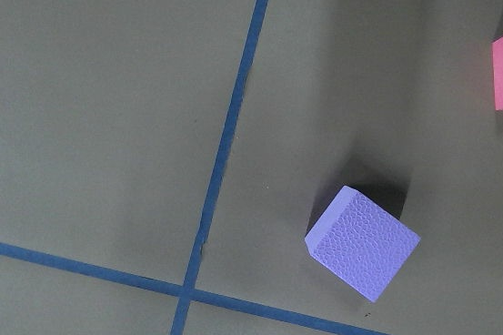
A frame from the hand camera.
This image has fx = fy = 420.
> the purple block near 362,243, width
I'd estimate 0.07 meters.
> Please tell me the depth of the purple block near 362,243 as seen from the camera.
I'd estimate 0.31 meters.
